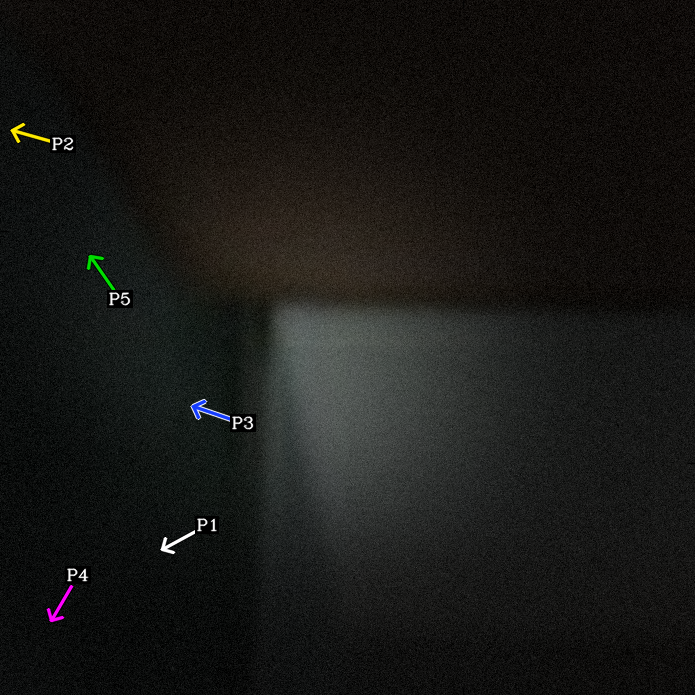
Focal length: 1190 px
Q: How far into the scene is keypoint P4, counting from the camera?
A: It's about 0.078 metres away.
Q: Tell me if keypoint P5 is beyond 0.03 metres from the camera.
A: yes
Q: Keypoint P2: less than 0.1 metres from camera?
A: yes
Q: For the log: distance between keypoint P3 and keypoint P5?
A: The distance is about 0.011 metres.
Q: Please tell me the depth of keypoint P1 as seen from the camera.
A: It's roughly 0.077 metres from the lens.
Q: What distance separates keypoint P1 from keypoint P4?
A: The distance is about 0.009 metres.
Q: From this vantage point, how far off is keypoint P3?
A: It's 0.074 metres away.
